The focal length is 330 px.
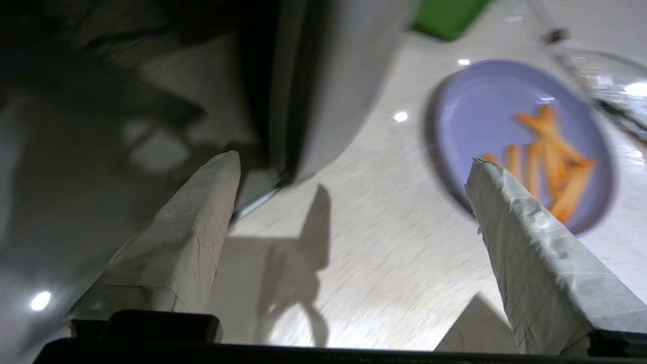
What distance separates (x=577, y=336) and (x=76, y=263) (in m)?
0.266

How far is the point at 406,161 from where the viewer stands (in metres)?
0.302

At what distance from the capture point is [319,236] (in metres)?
0.266

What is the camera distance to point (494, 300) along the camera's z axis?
0.284 metres

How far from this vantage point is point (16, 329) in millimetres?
203

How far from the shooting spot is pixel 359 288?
25.8 centimetres

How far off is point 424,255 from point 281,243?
0.121 meters

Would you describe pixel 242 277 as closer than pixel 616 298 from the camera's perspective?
No

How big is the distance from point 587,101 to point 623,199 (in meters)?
0.121

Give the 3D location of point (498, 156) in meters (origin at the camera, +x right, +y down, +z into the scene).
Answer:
(0.176, -0.027, 0.331)

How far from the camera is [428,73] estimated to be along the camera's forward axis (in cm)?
33.9

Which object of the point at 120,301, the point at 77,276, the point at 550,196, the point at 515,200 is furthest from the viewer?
the point at 550,196

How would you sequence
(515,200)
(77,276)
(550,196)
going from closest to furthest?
(515,200) → (77,276) → (550,196)

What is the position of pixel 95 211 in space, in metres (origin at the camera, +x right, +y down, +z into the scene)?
(-0.160, 0.020, 0.225)

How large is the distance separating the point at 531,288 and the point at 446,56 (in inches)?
12.85

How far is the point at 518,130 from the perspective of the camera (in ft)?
1.132

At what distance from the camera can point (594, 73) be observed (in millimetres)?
401

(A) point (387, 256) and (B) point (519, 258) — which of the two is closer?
(B) point (519, 258)

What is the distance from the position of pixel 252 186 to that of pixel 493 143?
24.6cm

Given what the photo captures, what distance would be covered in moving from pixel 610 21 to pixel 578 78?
12.8 centimetres

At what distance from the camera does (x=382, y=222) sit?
0.279 metres

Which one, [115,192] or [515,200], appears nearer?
[515,200]

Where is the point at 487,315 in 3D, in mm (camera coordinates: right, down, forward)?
(140, 114, 279)
